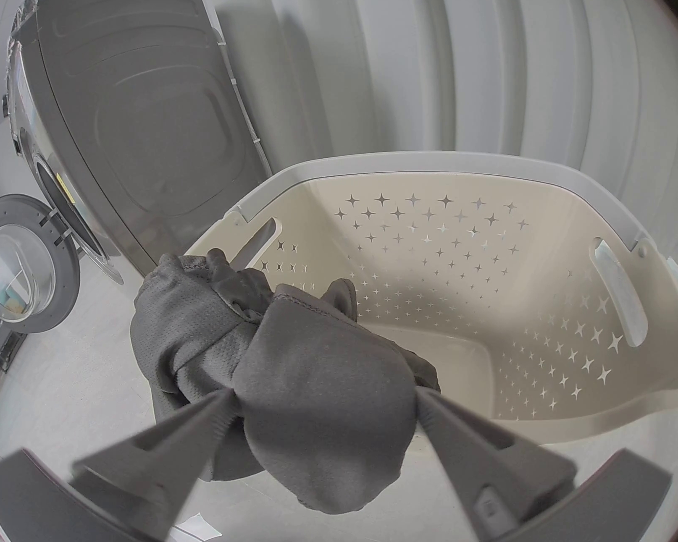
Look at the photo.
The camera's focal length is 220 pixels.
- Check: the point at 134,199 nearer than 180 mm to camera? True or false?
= False
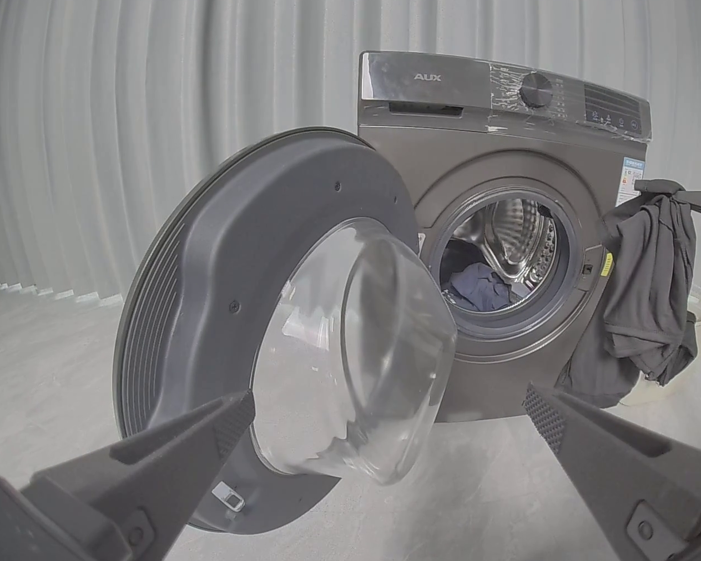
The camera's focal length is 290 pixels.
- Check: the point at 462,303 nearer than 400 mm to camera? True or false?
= False
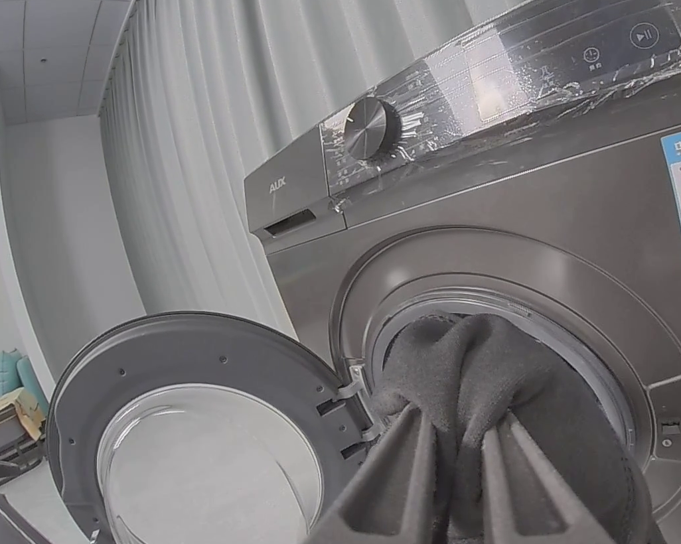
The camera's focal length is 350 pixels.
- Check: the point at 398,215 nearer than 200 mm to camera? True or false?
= False
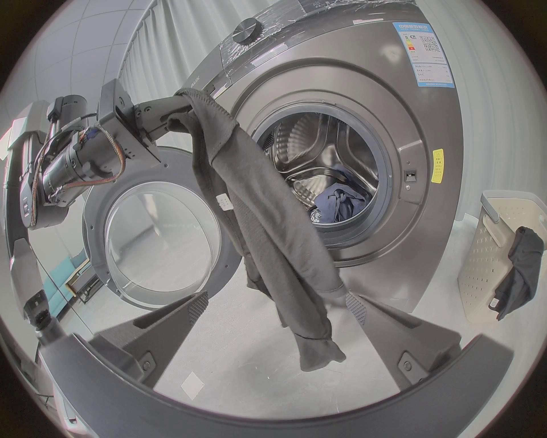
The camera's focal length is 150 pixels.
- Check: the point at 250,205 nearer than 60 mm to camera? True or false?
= False
